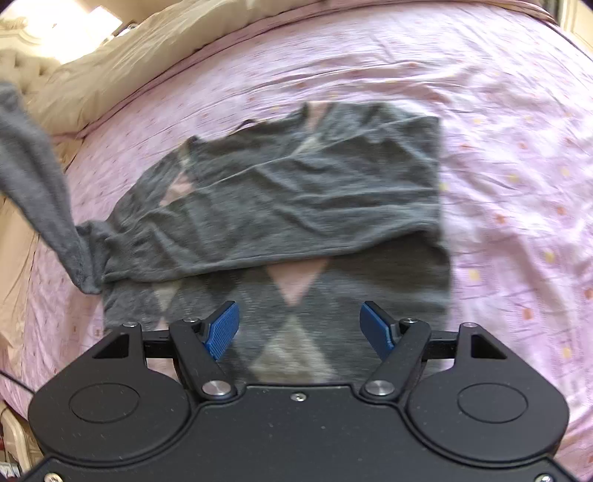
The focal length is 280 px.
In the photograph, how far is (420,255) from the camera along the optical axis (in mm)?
205

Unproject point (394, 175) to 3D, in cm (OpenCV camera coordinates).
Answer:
(8.7, -6.3, 24.2)

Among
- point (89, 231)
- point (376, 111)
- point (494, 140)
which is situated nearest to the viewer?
point (494, 140)

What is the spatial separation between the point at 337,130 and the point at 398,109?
0.252ft

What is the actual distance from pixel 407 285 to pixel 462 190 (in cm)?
10.8

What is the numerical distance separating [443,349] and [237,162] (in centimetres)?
30.0

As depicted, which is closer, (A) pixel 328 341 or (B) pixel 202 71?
(A) pixel 328 341

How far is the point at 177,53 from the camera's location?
20.51 inches

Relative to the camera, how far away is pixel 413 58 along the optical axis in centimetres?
31.2

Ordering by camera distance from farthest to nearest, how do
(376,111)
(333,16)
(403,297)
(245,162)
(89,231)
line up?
(333,16) > (89,231) > (245,162) > (376,111) > (403,297)

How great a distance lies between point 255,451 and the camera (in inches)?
1.56

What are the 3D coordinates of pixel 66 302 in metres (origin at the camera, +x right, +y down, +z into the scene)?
(-0.407, 0.103, 0.345)

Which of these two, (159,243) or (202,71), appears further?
(202,71)

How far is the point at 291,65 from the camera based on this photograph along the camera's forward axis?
1.252 feet

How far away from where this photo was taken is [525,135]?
0.710 ft

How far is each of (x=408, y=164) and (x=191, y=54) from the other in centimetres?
63.1

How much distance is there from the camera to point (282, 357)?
20.8 centimetres

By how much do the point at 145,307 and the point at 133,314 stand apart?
22 mm

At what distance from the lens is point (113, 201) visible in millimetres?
396

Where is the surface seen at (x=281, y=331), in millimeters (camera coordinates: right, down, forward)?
(-15, 72, 218)

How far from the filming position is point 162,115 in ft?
1.539

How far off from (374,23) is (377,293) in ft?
1.668

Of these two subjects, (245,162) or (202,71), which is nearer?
(245,162)
